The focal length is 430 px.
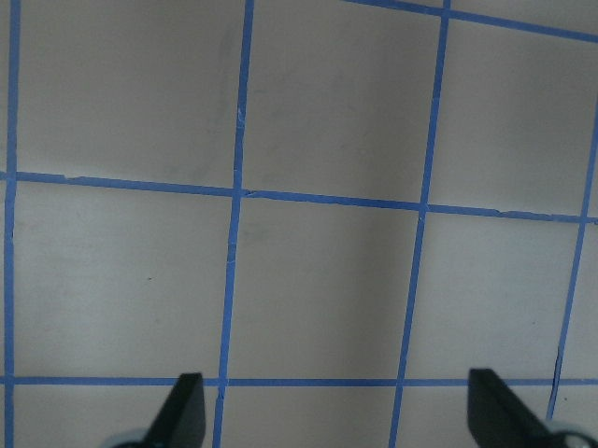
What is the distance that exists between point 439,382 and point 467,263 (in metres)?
0.168

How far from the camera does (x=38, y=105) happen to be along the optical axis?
469 millimetres

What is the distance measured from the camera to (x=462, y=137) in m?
0.551

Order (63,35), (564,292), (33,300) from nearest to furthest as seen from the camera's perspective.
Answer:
(63,35), (33,300), (564,292)

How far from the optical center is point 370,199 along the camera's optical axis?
0.543 metres

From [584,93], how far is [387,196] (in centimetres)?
29.9

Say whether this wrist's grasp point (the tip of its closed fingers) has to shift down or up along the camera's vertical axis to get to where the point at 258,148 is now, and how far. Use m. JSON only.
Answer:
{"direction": "up", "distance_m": 0.146}

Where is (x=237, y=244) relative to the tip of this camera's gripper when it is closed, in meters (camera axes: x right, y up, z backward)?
(-0.088, 0.033, -0.364)

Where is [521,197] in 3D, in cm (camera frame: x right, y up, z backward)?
(29.2, 3.5, -57.5)

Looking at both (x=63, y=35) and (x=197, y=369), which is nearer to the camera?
(x=63, y=35)

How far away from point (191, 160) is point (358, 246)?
22.9 cm

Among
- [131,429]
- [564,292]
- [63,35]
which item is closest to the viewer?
[63,35]

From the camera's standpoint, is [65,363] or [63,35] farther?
[65,363]

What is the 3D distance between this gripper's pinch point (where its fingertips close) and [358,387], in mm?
450

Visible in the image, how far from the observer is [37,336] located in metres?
0.502

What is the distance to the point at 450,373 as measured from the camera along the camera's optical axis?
595 millimetres

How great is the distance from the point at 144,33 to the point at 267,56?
0.137 m

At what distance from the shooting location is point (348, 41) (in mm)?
512

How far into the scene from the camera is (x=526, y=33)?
1.792 ft

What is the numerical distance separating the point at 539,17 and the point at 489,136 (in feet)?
0.531

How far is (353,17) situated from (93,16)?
288 mm

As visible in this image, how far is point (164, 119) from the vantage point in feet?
1.612

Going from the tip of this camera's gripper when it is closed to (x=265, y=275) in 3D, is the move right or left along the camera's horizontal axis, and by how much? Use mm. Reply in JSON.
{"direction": "left", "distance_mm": 55}

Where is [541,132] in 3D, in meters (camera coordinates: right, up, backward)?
(0.314, 0.120, -0.567)

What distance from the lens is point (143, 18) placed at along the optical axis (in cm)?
47.3

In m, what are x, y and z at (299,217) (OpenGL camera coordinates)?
(-0.002, 0.007, -0.532)

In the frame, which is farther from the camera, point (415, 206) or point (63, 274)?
point (415, 206)
